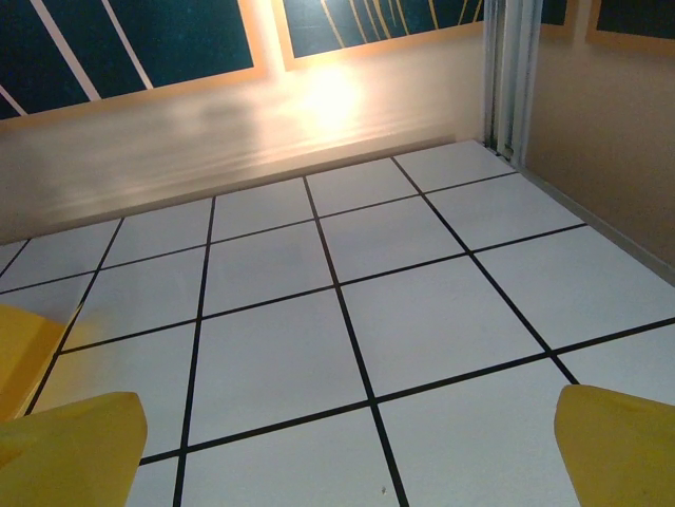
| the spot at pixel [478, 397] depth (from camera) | 21.0 cm |
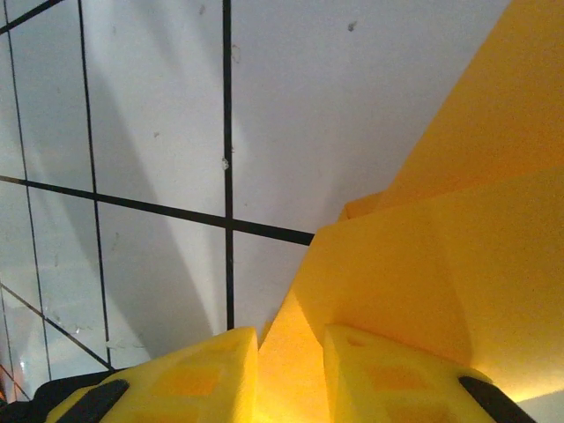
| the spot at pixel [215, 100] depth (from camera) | 11.9 cm |
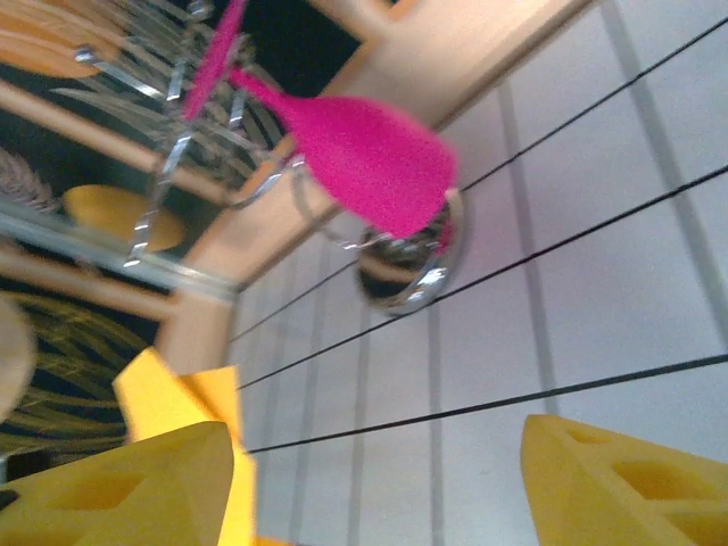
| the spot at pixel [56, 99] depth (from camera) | 52.9 cm |
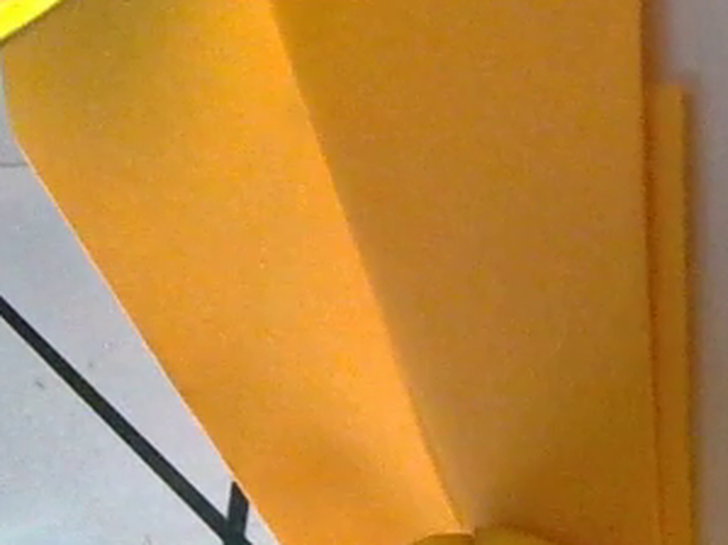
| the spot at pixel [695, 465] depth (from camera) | 7.7 cm |
